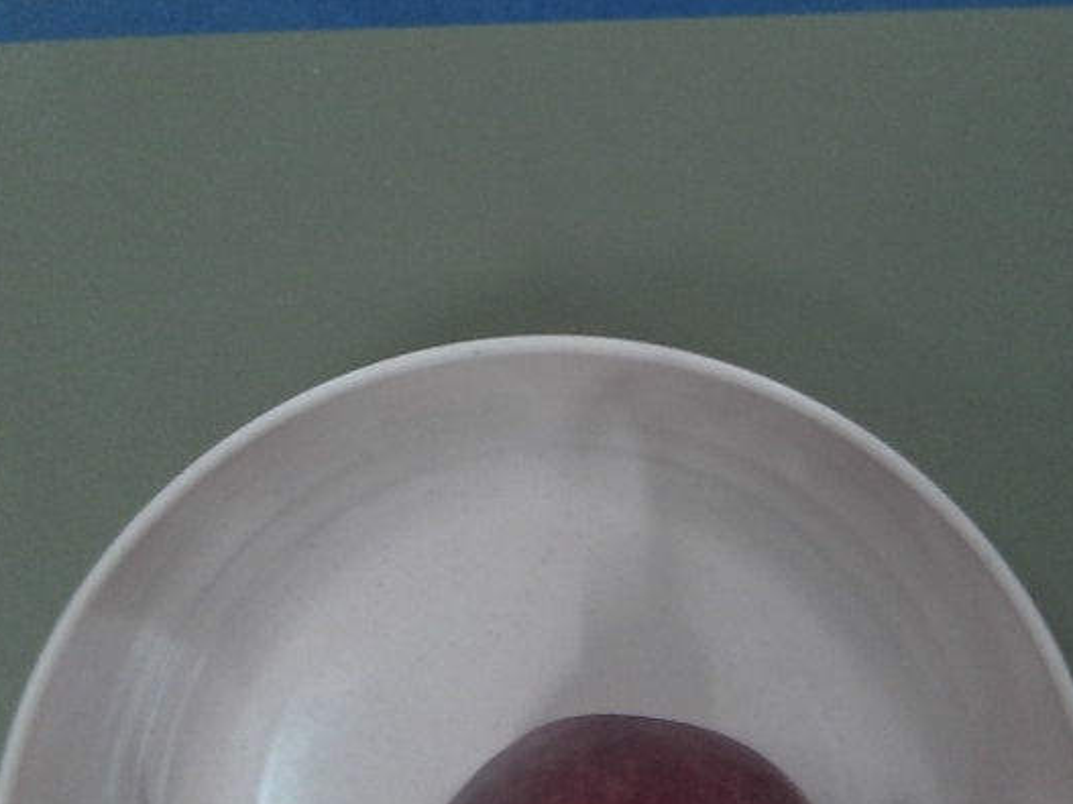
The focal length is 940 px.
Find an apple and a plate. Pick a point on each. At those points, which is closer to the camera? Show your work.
Apple: at (599, 794), depth ≈ 13.4 cm
Plate: at (473, 542), depth ≈ 18.9 cm
Comparison: 13.4 < 18.9
Answer: apple
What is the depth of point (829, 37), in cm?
19.2
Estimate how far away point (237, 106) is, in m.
0.20
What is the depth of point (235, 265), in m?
0.20
